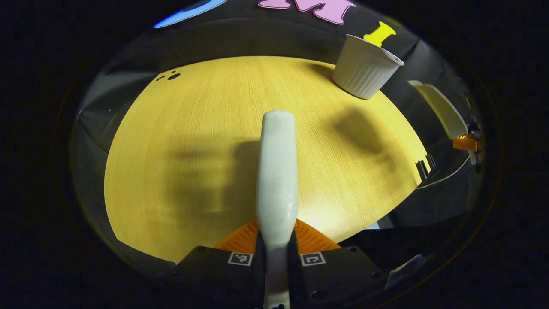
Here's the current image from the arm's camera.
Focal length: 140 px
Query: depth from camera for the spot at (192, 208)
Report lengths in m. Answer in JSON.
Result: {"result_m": 0.179}
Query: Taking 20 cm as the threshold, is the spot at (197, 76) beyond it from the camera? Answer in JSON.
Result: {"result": true}
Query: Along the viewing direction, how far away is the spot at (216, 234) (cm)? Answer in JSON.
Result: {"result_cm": 16.6}
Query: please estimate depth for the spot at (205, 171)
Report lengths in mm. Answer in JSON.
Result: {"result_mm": 212}
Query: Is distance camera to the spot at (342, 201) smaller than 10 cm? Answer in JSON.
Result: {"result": false}
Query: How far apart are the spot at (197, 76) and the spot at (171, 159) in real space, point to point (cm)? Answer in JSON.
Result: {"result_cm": 35.6}
